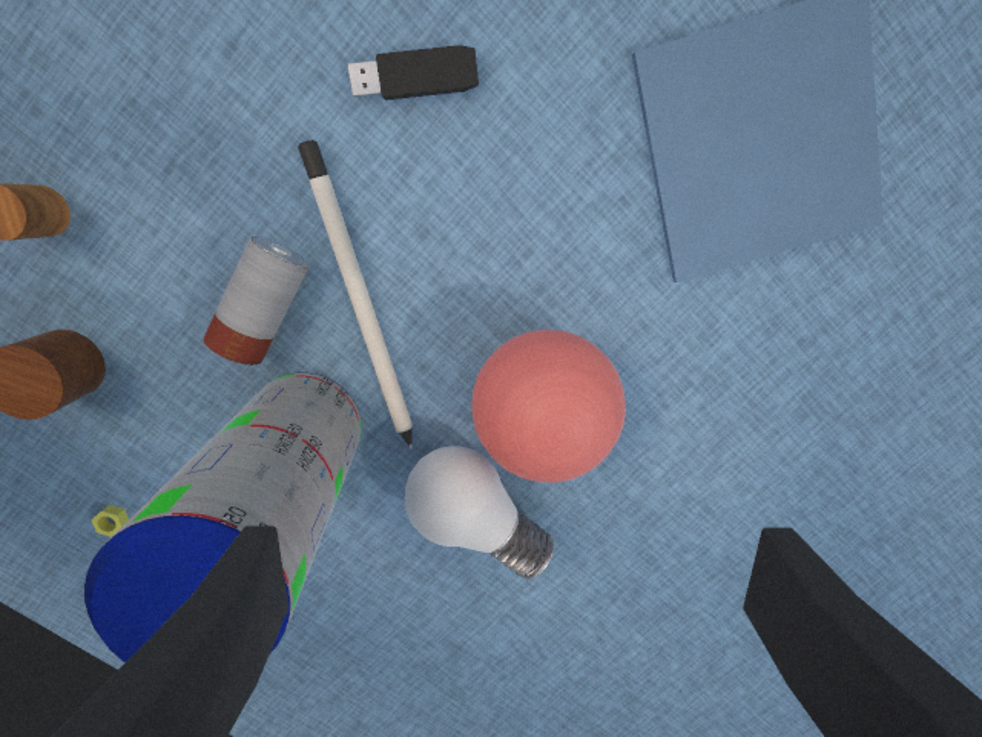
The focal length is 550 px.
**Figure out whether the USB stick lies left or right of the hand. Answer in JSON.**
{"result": "left"}

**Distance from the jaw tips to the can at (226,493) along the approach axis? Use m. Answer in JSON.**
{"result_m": 0.033}

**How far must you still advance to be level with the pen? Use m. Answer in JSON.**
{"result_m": 0.145}

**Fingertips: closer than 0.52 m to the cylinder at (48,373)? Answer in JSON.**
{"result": true}

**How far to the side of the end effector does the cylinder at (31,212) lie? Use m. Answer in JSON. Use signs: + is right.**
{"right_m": -0.184}

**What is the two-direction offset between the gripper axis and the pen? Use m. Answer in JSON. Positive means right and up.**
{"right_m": -0.065, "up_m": 0.031}

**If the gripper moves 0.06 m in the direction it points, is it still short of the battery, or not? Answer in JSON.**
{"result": true}

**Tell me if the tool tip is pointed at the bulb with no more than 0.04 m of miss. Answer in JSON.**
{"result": false}

